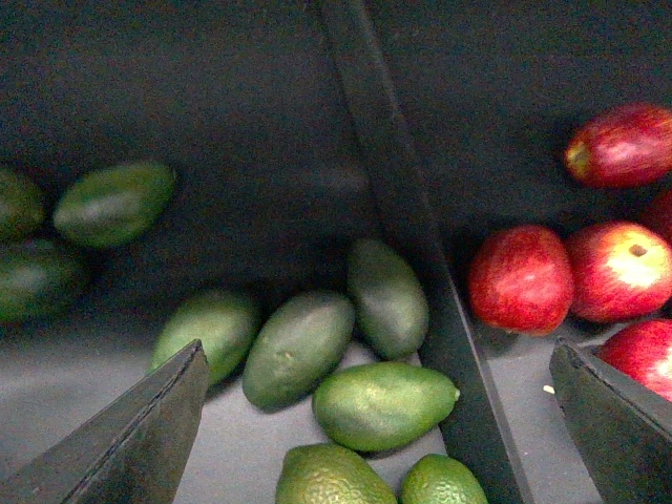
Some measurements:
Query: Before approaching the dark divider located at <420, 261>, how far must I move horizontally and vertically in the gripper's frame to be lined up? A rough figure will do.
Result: Right 2 inches, down 4 inches.
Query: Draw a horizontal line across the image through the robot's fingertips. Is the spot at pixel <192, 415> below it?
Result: Yes.
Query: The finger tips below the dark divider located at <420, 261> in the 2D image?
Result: Yes.
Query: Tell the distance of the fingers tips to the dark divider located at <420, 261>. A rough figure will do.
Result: 9 inches.
